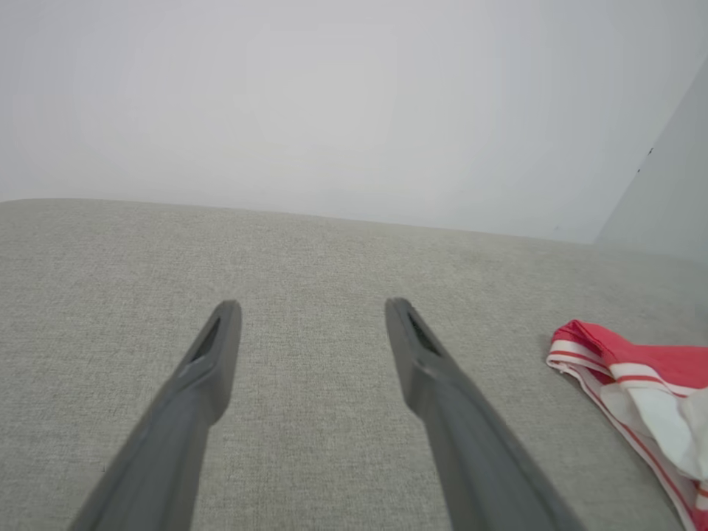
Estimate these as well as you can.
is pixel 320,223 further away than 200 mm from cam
yes
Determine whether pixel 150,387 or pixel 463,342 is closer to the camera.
pixel 150,387
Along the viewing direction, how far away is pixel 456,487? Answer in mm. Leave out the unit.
66
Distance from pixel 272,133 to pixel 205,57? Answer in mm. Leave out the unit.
136
